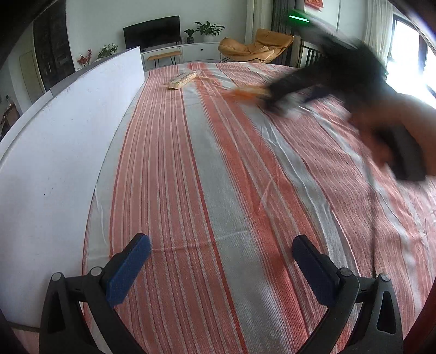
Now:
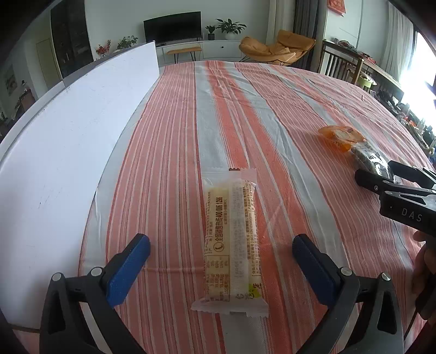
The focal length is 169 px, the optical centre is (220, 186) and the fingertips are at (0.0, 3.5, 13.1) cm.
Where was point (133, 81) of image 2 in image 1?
[122, 85]
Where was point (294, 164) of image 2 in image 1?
[279, 147]
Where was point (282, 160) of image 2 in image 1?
[267, 144]
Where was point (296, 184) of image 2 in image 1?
[282, 163]
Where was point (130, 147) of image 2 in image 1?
[125, 144]
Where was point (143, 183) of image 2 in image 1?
[142, 174]
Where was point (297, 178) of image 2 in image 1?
[283, 158]
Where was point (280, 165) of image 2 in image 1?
[266, 149]
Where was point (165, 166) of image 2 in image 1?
[161, 158]
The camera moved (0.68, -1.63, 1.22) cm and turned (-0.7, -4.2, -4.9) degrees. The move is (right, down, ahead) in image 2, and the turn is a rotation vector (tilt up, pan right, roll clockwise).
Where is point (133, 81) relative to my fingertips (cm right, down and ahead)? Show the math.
Same point in image 1: (122, 85)
Lens distortion: too large to triangulate
Depth by eye ≈ 20.2 cm
Right of the camera ≈ -14.0 cm
Down from the camera ≈ -16.7 cm
Offset = (right, down, depth) - fingertips = (-14.0, -16.7, 20.2) - (0.0, 3.5, 13.1) = (-14.0, -20.2, 7.1) cm
Between the fingers? no
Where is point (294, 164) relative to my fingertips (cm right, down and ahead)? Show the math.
Same point in image 1: (279, 147)
Lens distortion: too large to triangulate
Depth by eye ≈ 15.0 cm
Right of the camera ≈ 7.0 cm
Down from the camera ≈ -2.0 cm
Offset = (right, down, depth) - fingertips = (7.0, -2.0, 15.0) - (0.0, 3.5, 13.1) = (7.0, -5.5, 1.9) cm
Between the fingers? no
